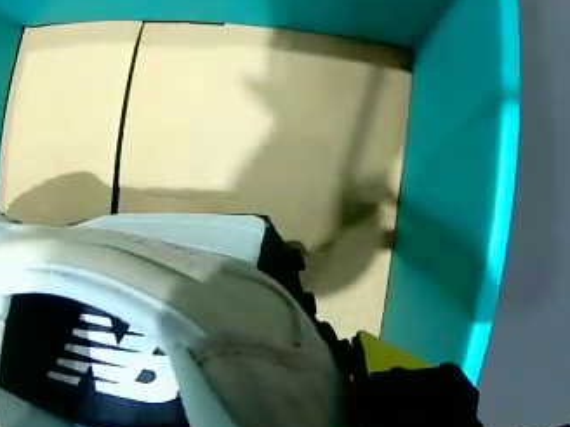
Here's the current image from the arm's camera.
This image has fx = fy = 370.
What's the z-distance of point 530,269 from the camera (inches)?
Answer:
10.1
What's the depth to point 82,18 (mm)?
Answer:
240
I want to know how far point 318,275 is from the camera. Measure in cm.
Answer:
26.0
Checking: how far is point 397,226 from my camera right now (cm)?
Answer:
25.2
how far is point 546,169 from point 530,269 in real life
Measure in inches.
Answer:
3.4
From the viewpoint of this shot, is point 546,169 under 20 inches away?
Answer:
Yes.
